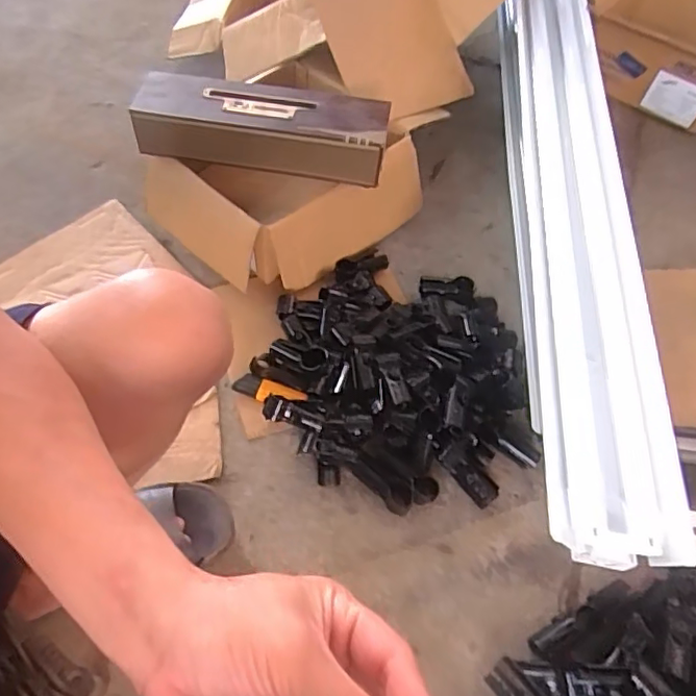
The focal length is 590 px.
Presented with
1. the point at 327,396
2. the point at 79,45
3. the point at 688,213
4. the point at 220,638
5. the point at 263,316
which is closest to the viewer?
the point at 220,638

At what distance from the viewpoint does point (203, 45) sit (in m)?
1.198

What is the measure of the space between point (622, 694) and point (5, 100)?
1.512m

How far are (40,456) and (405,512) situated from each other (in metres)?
0.524

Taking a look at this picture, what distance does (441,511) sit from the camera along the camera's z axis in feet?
2.575

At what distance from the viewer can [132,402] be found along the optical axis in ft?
1.341

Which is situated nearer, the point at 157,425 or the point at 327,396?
the point at 157,425

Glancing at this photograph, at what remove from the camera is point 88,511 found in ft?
1.007

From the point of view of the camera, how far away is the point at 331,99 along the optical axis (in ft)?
2.802

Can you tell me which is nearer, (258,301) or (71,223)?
(258,301)

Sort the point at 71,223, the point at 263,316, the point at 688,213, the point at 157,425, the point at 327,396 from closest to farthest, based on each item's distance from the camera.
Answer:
the point at 157,425, the point at 327,396, the point at 263,316, the point at 71,223, the point at 688,213

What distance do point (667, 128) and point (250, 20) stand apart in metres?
0.885

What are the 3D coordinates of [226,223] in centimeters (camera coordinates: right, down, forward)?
(-18.8, -19.3, 86.5)

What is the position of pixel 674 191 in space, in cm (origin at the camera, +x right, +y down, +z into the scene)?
(61.8, -30.8, 117.2)

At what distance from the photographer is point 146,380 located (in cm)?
40.5

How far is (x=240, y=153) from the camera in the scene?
85.2 centimetres

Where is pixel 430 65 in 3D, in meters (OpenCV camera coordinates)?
(0.155, -0.539, 1.078)

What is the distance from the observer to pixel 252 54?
3.580 feet

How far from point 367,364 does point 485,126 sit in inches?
24.83

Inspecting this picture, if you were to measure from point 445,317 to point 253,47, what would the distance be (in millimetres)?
669

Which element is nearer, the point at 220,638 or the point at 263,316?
the point at 220,638

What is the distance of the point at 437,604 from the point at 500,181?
694 millimetres

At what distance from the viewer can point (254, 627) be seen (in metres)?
0.282
